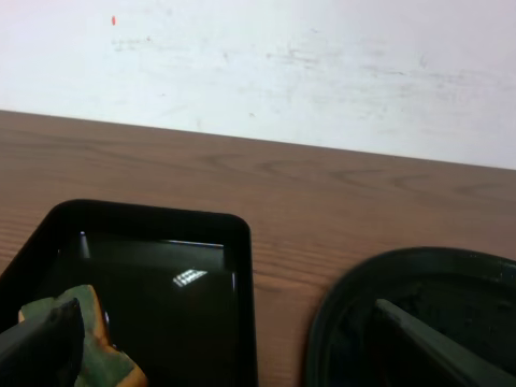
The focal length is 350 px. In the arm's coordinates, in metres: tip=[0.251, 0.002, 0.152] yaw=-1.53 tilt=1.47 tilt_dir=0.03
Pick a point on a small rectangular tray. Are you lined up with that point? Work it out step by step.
Small rectangular tray: pixel (161, 258)
Where the gripper would land if lowered vertically: below the image
Offset right in the image ≈ -0.042 m
Offset up in the image ≈ 0.190 m
Image right, in the arm's axes = (cos(yaw), sin(yaw)) = (cos(-1.53), sin(-1.53)) = (0.041, -0.999)
Image up, in the arm's axes = (-sin(yaw), cos(yaw)) = (0.999, 0.041)
Move = offset right · image right + offset up · image up = -0.042 · (0.041, -0.999) + 0.190 · (0.999, 0.041) = (0.188, 0.050) m
New position = tip + move = (0.251, 0.002) + (0.188, 0.050) = (0.439, 0.052) m
Length of the move = √(0.188² + 0.050²) = 0.195 m
Lined up (within 0.02 m)? 0.195 ≥ 0.02, so no
